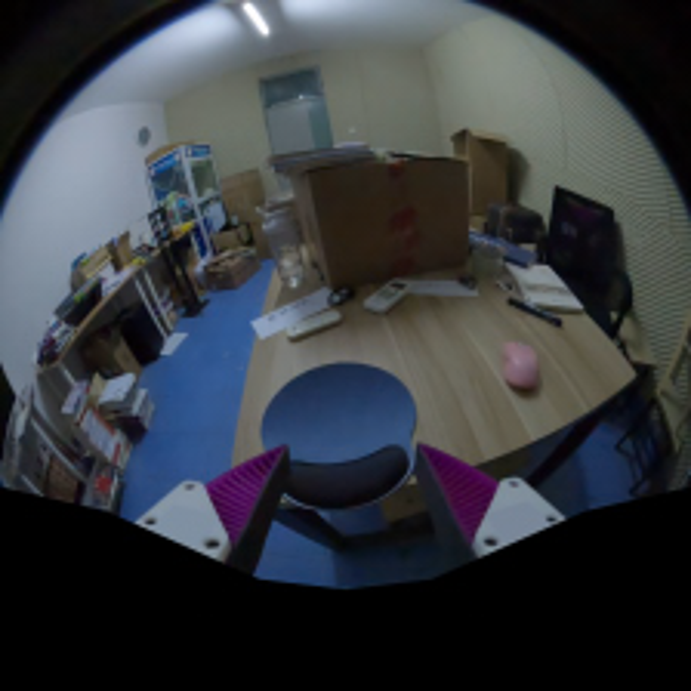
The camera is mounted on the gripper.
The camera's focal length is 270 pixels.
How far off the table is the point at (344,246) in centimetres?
about 11.8 centimetres
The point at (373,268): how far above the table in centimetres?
about 4.5 centimetres
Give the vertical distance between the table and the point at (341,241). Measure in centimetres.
about 13.3 centimetres
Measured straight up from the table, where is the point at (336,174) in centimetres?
about 29.6 centimetres
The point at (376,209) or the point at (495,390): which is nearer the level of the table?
the point at (495,390)
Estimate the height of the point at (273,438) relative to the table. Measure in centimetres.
about 0.0 centimetres
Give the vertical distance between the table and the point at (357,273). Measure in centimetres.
about 4.0 centimetres
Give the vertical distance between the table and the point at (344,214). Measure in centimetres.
about 19.7 centimetres
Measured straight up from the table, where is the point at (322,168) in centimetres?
about 31.3 centimetres
